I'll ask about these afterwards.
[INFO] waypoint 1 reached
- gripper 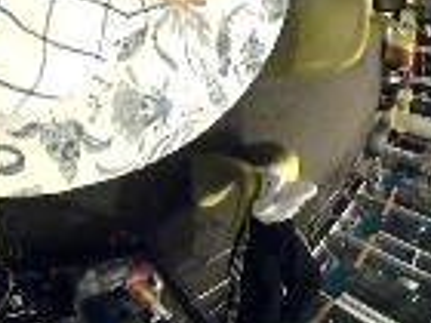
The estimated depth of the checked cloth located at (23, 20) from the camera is 0.4 feet.
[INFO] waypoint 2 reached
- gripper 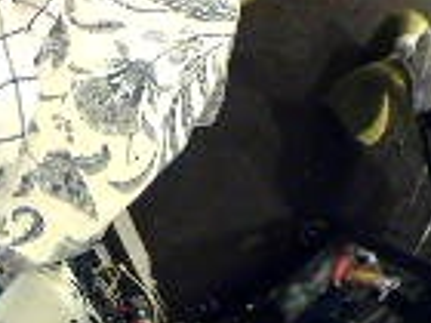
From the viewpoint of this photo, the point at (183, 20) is 0.7 feet away.
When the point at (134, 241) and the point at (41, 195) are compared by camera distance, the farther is the point at (134, 241).
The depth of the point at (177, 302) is 3.7 feet.
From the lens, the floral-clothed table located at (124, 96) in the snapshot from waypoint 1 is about 0.9 feet away.
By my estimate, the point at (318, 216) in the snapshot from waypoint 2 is 4.2 feet from the camera.
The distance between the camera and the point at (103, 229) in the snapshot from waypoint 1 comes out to 4.1 feet.
